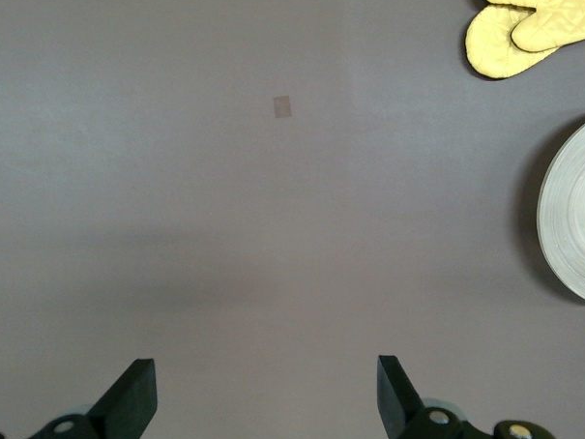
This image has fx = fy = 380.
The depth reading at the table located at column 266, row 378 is 60.0 centimetres.
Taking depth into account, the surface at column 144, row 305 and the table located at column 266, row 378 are 22.7 centimetres apart.
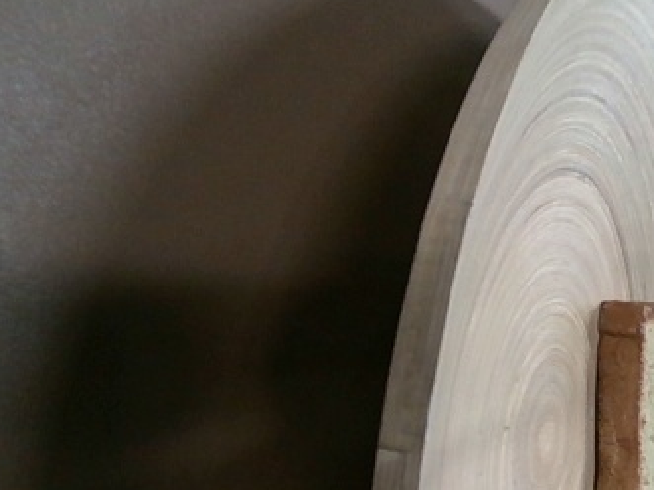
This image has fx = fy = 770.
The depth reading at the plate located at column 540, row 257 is 23.7 centimetres.
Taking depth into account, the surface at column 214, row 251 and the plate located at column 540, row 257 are 11.6 centimetres apart.
